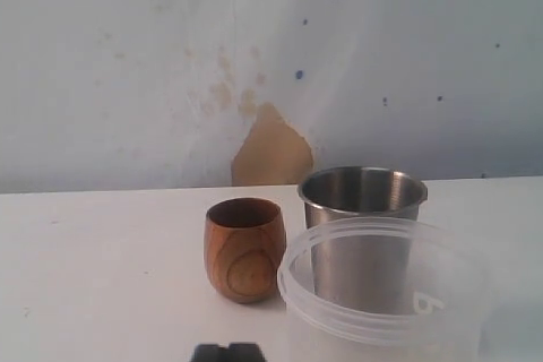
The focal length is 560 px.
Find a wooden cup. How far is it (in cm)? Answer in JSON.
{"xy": [246, 240], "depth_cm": 44.4}
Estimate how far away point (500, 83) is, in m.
0.700
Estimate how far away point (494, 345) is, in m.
0.413
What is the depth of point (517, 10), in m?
0.663
